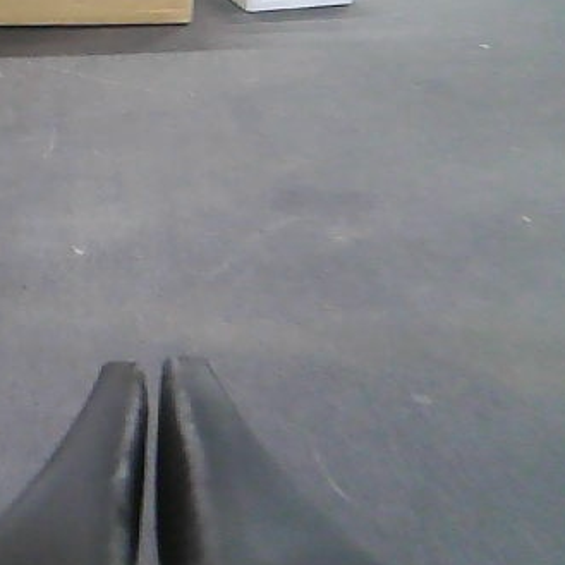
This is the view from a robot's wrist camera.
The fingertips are 16.5 centimeters off the tabletop.
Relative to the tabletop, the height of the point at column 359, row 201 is 0.0 centimeters.
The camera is 24.5 centimeters above the tabletop.
